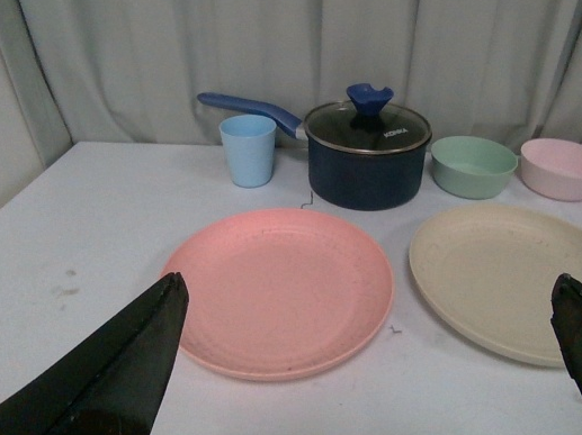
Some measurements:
Lateral shift needed to align the end effector with the pink plate at (291, 286)? Answer: 3.7 centimetres to the left
Lateral shift needed to align the end effector with the beige plate at (485, 261)? Answer: 17.5 centimetres to the right
Along the line the hand is pointing, how far ahead of the fingertips does the pink plate at (291, 286) lie? Answer: about 26.6 centimetres
How much more forward travel do the fingers need to be level with the beige plate at (485, 261)? Answer: about 30.6 centimetres
For the tool to point directly at the pink plate at (291, 286), does it move up or down in the camera picture? Answer: down
